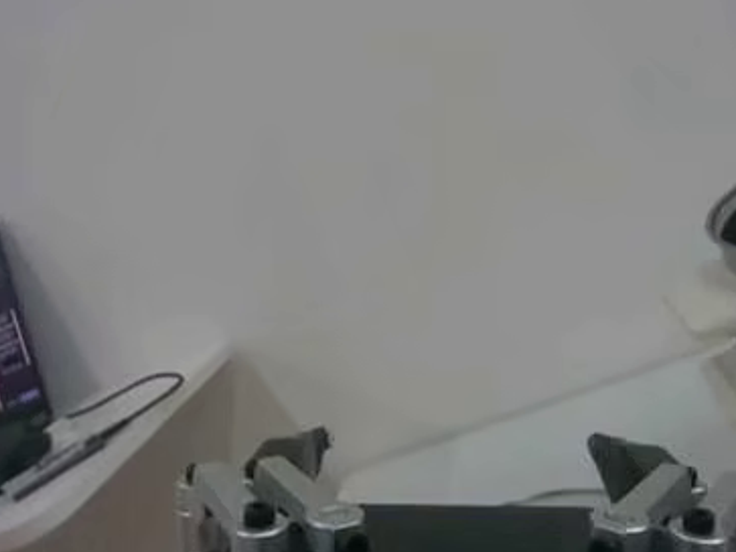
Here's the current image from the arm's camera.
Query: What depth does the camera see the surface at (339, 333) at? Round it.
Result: 31 in
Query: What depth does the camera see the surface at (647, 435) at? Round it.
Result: 24 in
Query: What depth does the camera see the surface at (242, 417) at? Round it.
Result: 33 in
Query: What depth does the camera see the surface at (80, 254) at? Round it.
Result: 32 in
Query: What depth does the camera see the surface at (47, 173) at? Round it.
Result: 32 in
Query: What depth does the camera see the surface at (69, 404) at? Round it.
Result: 34 in
